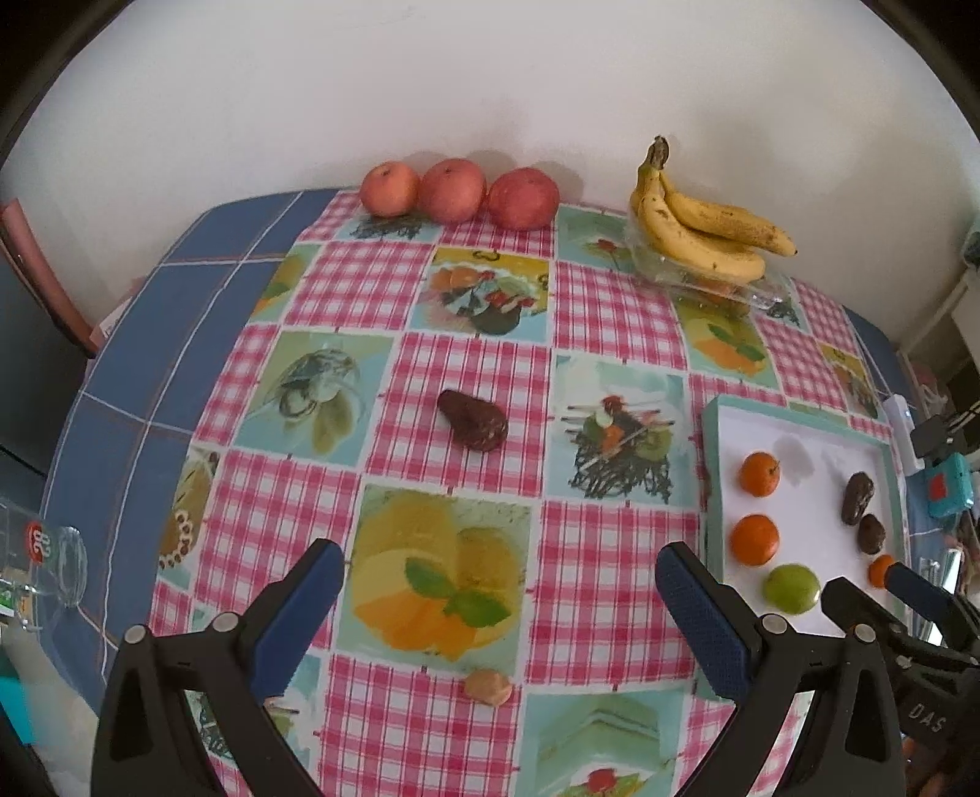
1. Reading the image from left to right, which do you come to first, the small orange at (753,541) or the dark wrinkled fruit at (478,422)?
The dark wrinkled fruit.
2. To push the small orange at (753,541) out of the shot without it ever being centred, should the camera turn left or right?
Left.
